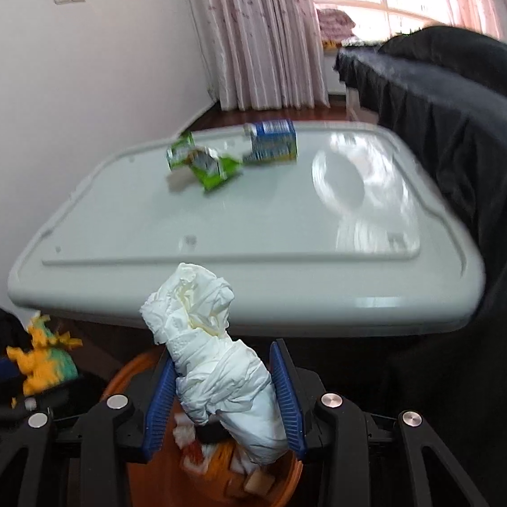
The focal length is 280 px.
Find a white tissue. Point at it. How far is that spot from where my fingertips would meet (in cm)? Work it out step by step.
Where the fingertips would meet: pixel (228, 359), depth ≈ 12.9 cm
White tissue: pixel (224, 379), depth ≈ 9.6 cm
Forward = object depth − fingertip depth = 9.6 − 12.9 = -3.3 cm
Right of the fingertips ≈ -0.2 cm
Down from the fingertips ≈ -0.2 cm
Distance = √(forward² + right² + down²) = √((-3.3)² + (-0.2)² + (-0.2)²) = 3.3 cm
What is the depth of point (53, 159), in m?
0.686
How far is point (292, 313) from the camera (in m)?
0.223
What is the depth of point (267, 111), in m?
1.770
